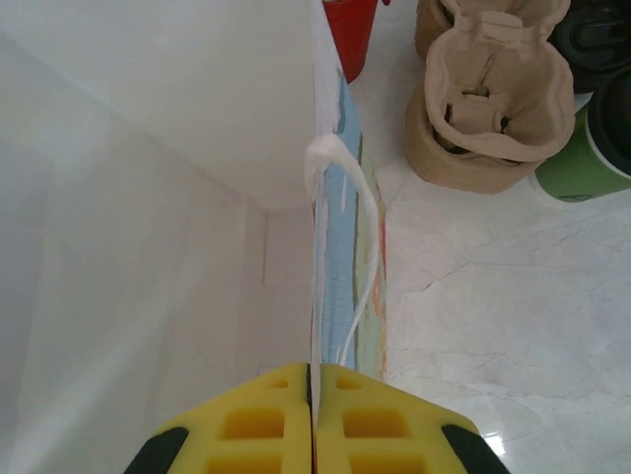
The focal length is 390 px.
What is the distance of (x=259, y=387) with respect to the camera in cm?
7.6

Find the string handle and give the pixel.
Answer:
(371, 215)

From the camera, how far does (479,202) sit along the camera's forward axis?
372 millimetres

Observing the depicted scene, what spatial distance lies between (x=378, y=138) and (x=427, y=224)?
0.098m

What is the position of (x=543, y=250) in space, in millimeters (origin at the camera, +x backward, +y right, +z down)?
(-364, 222, 11)

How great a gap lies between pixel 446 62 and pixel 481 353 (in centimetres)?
24.7

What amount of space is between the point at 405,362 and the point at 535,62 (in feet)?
0.856

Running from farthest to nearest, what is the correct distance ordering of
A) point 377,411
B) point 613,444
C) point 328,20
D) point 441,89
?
point 613,444, point 328,20, point 441,89, point 377,411

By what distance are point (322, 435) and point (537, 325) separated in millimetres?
359

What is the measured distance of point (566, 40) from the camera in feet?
1.181

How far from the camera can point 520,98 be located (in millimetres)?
307

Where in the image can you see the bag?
(148, 197)

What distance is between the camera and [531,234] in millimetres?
367

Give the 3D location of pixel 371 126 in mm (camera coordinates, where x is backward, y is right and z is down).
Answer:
(-386, 61, -111)

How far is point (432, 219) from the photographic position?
368 mm

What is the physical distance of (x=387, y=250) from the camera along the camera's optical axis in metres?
0.361

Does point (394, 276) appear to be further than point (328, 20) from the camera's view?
Yes

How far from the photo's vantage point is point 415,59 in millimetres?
402

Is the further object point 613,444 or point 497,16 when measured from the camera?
point 613,444
